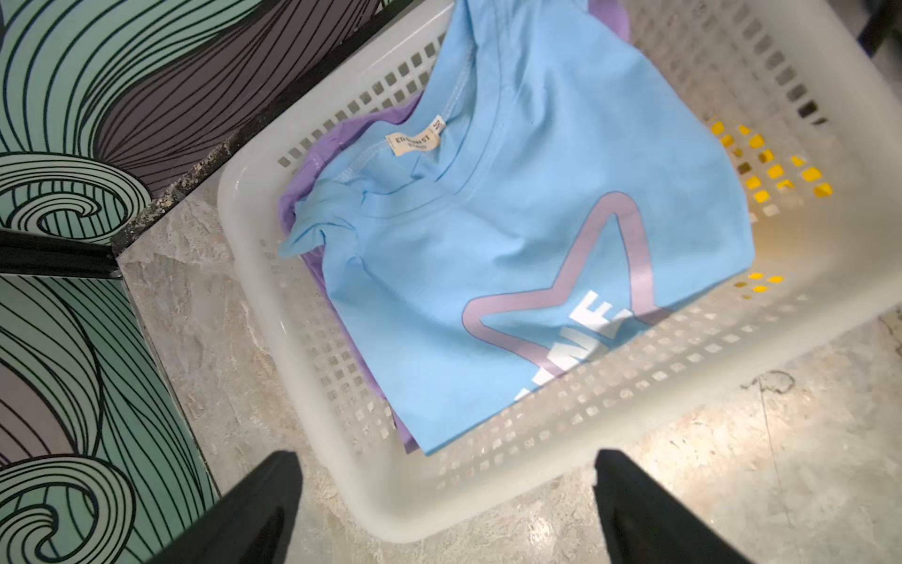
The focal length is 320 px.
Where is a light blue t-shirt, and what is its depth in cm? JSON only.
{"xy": [515, 245], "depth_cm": 22.3}
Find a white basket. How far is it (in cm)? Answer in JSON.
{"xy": [759, 59], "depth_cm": 18.6}
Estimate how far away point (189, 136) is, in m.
0.341
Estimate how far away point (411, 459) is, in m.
0.229
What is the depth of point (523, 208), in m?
0.220
